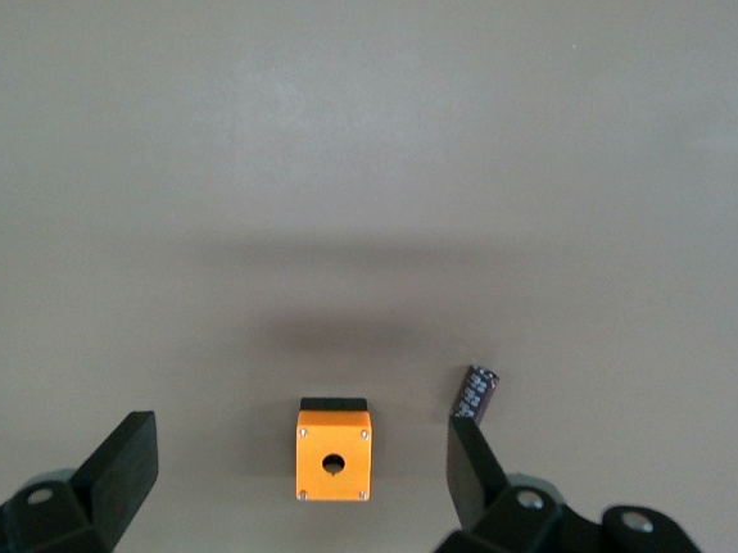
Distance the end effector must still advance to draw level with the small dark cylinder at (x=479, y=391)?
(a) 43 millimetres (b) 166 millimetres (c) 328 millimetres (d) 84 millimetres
(c) 328 millimetres
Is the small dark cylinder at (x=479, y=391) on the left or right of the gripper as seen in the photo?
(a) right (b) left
(a) right
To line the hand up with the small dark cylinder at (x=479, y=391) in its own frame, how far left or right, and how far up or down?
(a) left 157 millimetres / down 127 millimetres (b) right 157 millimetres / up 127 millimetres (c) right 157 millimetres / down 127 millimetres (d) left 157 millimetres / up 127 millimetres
(c) right 157 millimetres / down 127 millimetres
